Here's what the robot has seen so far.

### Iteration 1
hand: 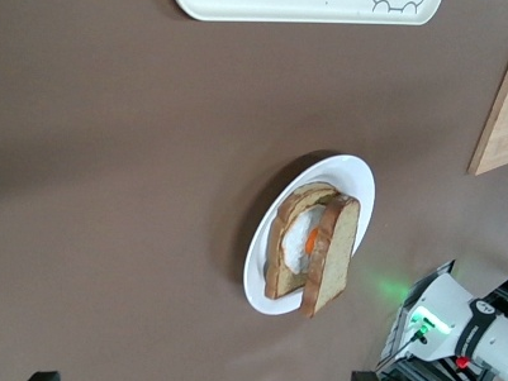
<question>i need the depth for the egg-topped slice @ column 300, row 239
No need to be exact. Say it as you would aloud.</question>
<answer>Five hundred eighty millimetres</answer>
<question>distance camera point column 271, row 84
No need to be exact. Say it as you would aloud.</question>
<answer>Four hundred eighty-one millimetres</answer>
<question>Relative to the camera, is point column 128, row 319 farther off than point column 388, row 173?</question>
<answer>Nope</answer>

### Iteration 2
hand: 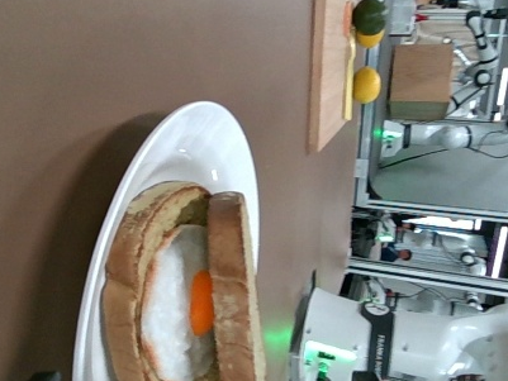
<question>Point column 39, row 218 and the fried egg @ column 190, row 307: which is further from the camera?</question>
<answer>The fried egg @ column 190, row 307</answer>
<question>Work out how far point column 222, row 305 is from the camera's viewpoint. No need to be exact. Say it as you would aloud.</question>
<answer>Two hundred forty-three millimetres</answer>
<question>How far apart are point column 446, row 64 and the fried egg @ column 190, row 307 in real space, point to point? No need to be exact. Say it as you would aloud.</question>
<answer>Two thousand eight hundred sixty millimetres</answer>
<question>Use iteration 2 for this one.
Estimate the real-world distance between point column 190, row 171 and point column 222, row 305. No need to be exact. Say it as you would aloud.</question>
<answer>Eighty-seven millimetres</answer>
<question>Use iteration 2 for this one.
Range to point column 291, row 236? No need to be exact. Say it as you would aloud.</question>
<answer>Six hundred ninety-one millimetres</answer>
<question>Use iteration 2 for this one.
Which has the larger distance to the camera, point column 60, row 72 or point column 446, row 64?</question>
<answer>Point column 446, row 64</answer>
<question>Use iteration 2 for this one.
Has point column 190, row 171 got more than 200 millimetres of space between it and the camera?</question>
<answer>Yep</answer>
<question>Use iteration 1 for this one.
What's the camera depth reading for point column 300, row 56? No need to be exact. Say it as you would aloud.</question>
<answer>Four hundred ninety-two millimetres</answer>
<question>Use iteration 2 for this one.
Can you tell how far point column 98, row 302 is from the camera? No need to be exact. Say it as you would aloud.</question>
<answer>Two hundred twenty-one millimetres</answer>
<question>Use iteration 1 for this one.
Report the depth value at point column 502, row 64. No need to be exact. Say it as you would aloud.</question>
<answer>Eight hundred twenty-one millimetres</answer>
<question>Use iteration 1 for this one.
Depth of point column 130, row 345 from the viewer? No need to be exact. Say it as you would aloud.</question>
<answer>Five hundred fourteen millimetres</answer>
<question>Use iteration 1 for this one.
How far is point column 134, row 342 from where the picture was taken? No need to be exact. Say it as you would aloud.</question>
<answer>Five hundred seventeen millimetres</answer>
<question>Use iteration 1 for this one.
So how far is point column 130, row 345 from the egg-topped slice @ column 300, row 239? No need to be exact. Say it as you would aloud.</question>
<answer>Two hundred twenty-three millimetres</answer>
